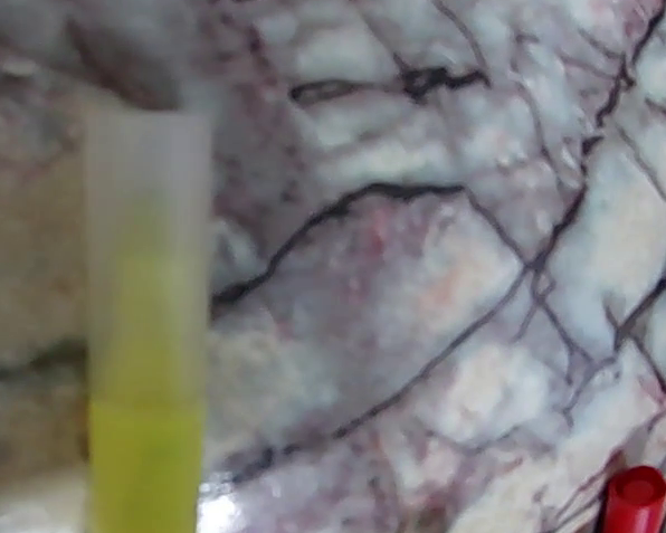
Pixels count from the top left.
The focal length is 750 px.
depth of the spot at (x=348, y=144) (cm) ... 11
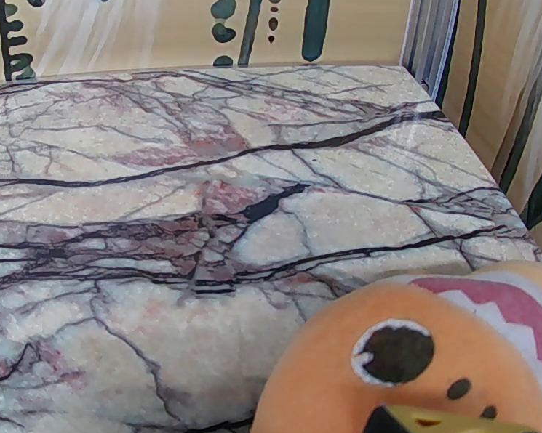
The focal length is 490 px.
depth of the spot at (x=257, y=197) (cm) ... 30
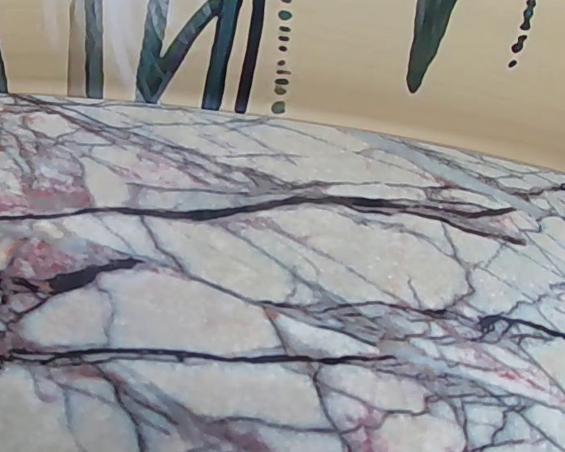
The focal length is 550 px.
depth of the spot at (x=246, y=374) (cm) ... 24
